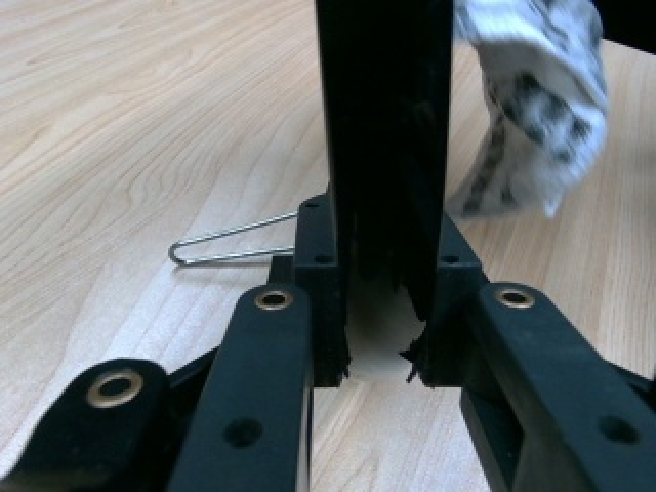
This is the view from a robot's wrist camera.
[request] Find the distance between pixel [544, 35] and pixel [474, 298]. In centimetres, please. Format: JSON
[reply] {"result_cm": 7.5}
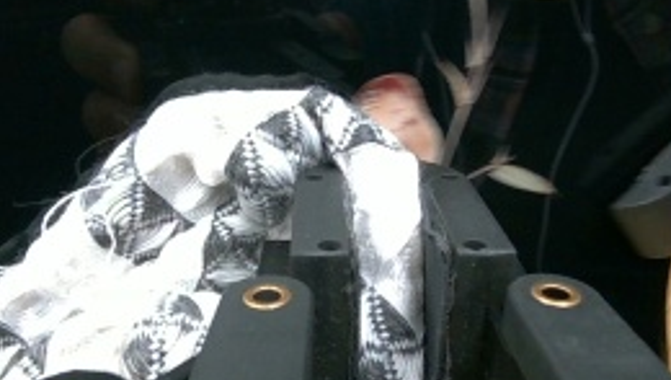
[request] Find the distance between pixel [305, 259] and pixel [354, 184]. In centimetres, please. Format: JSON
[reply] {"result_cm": 2.9}
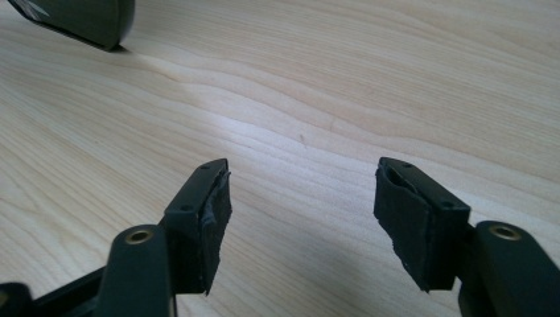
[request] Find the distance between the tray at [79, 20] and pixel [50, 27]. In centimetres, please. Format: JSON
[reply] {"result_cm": 5.2}
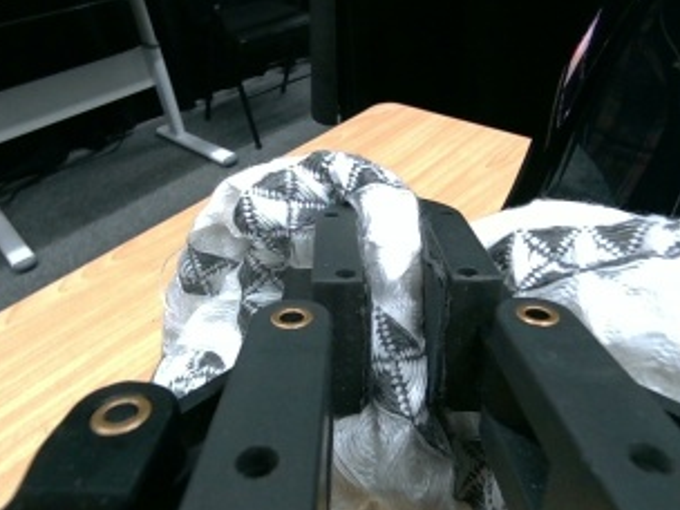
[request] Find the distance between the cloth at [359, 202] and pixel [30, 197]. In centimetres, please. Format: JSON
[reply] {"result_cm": 206.4}
